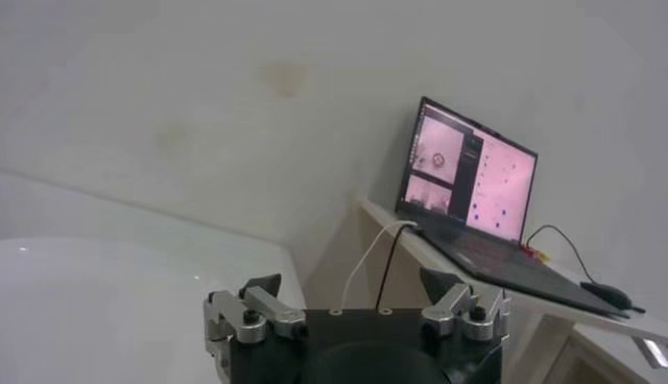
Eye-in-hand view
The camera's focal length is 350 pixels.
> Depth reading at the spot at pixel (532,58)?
80.8 cm
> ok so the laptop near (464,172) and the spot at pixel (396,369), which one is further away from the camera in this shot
The laptop near (464,172)
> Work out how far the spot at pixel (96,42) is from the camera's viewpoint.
55.4 cm
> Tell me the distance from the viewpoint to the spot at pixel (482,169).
77.4 cm
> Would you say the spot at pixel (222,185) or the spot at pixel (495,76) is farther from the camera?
The spot at pixel (495,76)
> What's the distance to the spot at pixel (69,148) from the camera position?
57.9 cm
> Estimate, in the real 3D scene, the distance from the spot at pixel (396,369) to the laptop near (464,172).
69.5 cm
